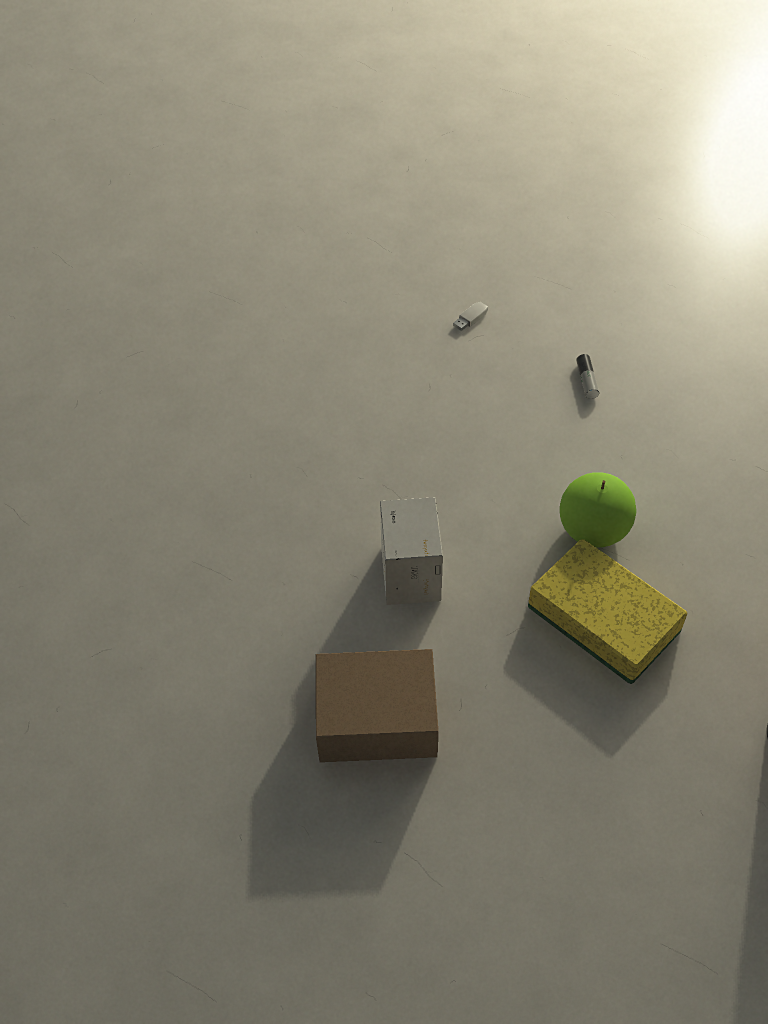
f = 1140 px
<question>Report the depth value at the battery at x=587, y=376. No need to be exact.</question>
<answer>115 centimeters</answer>
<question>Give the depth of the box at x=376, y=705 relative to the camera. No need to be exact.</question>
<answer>90 centimeters</answer>
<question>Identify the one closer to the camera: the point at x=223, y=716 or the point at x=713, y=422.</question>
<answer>the point at x=223, y=716</answer>
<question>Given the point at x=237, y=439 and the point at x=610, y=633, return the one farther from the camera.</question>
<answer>the point at x=237, y=439</answer>
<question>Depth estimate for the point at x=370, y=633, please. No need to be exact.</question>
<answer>99 centimeters</answer>
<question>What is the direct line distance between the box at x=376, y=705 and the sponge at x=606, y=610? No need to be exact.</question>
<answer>22 centimeters</answer>
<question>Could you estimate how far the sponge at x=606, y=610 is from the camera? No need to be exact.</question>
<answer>97 centimeters</answer>
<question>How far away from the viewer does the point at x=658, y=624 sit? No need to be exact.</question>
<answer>96 centimeters</answer>
